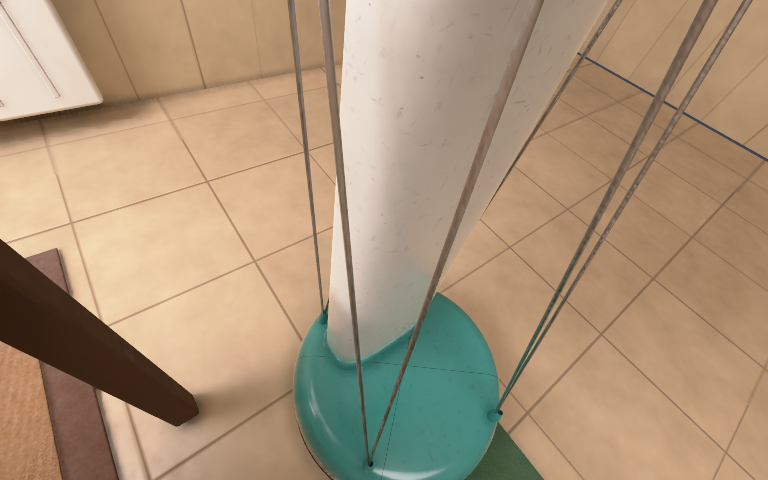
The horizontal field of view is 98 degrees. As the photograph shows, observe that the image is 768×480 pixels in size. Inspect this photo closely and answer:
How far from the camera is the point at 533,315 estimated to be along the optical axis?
1.225 meters

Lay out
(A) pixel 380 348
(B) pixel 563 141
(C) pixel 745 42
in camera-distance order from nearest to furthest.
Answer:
(A) pixel 380 348 < (B) pixel 563 141 < (C) pixel 745 42

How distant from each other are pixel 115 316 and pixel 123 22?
1.199 m

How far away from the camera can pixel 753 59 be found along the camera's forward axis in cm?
213.5

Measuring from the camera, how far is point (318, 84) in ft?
6.331

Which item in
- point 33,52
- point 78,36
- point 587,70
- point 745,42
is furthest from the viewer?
point 587,70

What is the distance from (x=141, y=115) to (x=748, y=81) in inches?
140.75

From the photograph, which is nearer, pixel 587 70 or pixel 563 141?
pixel 563 141

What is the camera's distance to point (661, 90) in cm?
21.2

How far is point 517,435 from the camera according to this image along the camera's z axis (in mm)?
972

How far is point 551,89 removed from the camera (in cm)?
36.8

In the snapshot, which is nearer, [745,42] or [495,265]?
[495,265]

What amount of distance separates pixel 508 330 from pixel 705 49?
2628mm

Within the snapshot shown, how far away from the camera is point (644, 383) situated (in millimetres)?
1133

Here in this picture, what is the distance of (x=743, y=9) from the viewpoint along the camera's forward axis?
28.8 cm

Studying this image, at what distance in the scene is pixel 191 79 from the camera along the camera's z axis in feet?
5.456

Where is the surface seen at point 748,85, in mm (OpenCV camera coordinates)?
(2383, -1010, 2196)

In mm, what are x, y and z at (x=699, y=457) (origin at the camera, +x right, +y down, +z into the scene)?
(955, 658, 1016)

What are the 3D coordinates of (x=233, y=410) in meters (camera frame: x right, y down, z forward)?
(-0.402, 0.456, 0.898)

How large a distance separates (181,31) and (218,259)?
3.631 ft

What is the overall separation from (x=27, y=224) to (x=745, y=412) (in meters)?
2.490

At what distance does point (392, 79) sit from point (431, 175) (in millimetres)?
113

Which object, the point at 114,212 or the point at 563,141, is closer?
the point at 114,212
